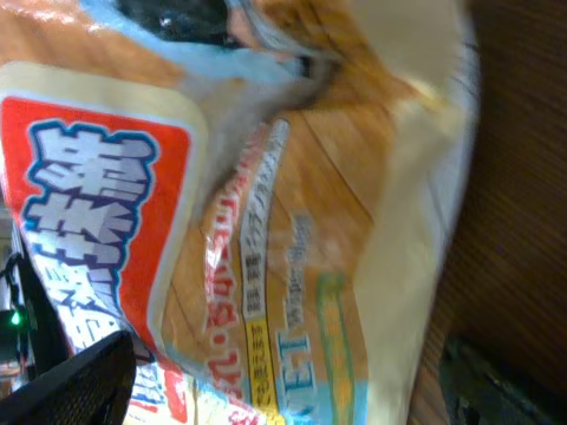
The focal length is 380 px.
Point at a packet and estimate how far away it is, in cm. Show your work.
Location: (222, 131)
Edges: (12, 211), (422, 211)
Apparent size = 422 - 12 = 410 px
Actual size ≈ 9.3 cm
Depth = focal length · actual size / apparent size = 380 · 9.3 / 410 = 8.6 cm
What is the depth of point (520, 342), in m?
0.085
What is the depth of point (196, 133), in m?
0.085
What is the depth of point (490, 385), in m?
0.068
